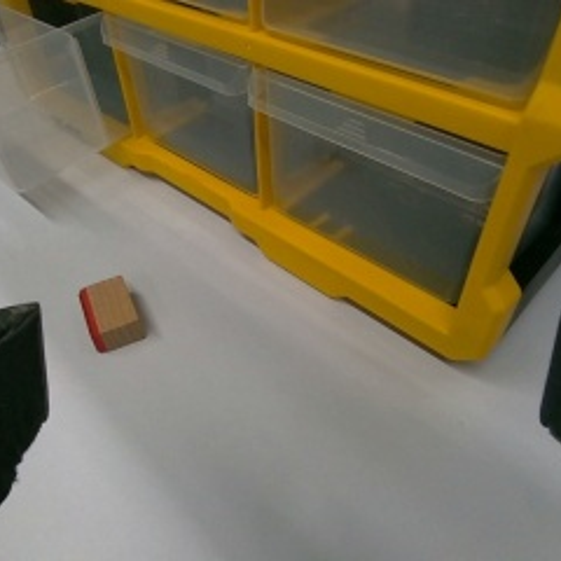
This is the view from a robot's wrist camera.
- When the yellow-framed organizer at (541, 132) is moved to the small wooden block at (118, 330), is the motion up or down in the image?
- Down
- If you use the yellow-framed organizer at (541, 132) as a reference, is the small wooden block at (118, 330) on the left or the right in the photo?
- Left
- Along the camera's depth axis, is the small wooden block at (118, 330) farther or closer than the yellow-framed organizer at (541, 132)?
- Farther
